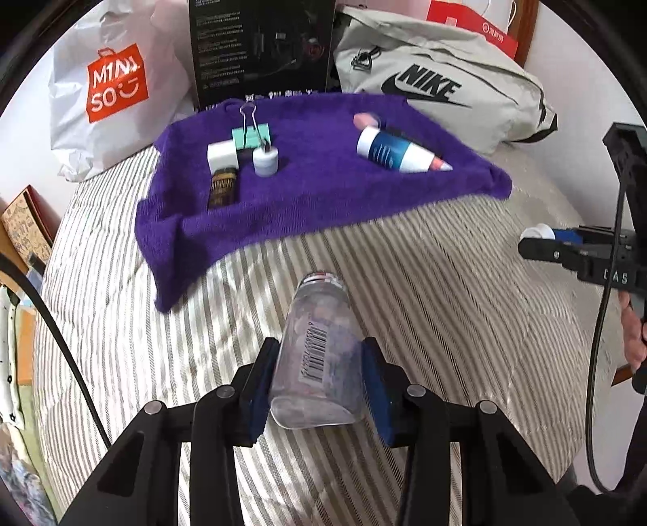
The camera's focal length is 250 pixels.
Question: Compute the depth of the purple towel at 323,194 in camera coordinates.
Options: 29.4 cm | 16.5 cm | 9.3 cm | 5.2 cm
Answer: 16.5 cm

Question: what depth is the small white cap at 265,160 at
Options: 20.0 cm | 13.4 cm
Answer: 20.0 cm

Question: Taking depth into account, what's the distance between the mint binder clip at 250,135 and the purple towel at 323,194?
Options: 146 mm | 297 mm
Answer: 146 mm

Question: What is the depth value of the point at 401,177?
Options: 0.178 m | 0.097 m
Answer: 0.178 m

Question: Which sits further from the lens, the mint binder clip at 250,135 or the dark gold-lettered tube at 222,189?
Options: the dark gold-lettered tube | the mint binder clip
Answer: the mint binder clip

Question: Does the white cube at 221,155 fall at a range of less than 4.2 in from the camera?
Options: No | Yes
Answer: No

